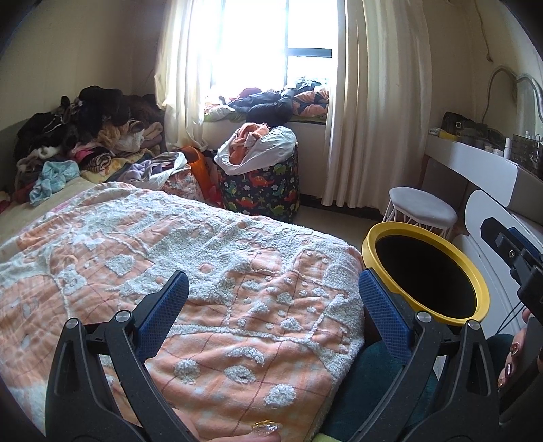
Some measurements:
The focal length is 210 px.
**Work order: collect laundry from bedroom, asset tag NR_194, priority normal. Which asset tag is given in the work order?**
The asset tag is NR_194.

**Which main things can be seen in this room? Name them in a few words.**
Bed, clothes piles, curtains, window, bags, stool, tub

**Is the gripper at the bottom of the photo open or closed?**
The gripper is open.

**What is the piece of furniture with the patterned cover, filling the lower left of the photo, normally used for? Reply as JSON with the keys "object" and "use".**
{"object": "bed", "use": "sleeping or resting"}

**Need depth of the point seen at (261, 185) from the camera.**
It's 116.8 centimetres away.

